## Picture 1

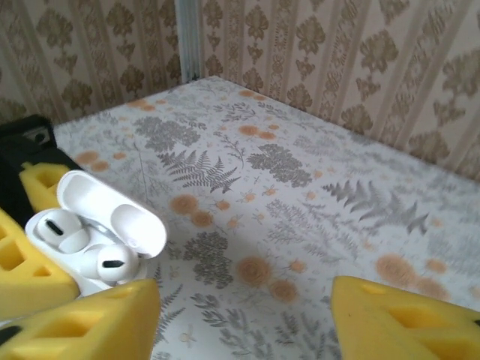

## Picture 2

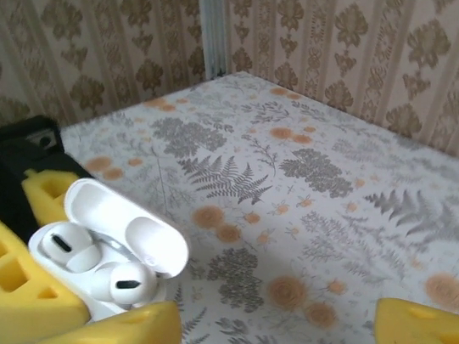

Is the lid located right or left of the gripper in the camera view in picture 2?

Left.

